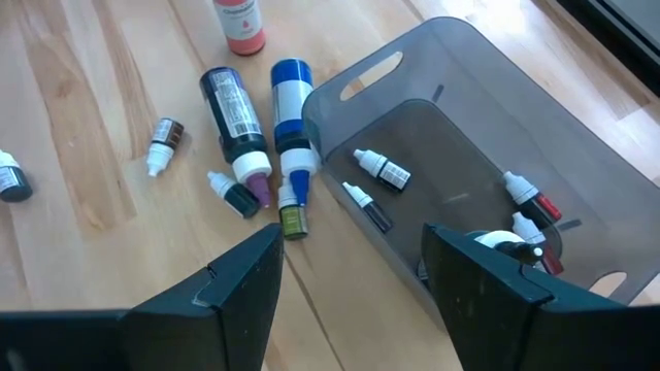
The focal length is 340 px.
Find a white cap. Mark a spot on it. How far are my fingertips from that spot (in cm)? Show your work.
Where the fingertips would meet: at (361, 242), depth ≈ 10.9 cm
White cap: at (159, 156), depth ≈ 26.9 cm
Ahead = object depth - fingertip depth = 26.9 - 10.9 = 16.0 cm
Right of the fingertips ≈ -14.6 cm
Down from the fingertips ≈ -4.2 cm
Distance = √(ahead² + right² + down²) = √(16.0² + (-14.6)² + (-4.2)²) = 22.1 cm
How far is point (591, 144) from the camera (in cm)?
20.6
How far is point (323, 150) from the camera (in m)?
0.277
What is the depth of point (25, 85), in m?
0.307
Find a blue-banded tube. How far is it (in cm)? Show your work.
Pixel: (292, 82)
Edge pixels: (290, 58), (299, 203)
Size in the image = √((299 - 290)² + (203 - 58)²) = 145 px
True size ≈ 11.9 cm
Distance = focal length × true size / size in the image = 340 × 11.9 / 145 = 27.9 cm
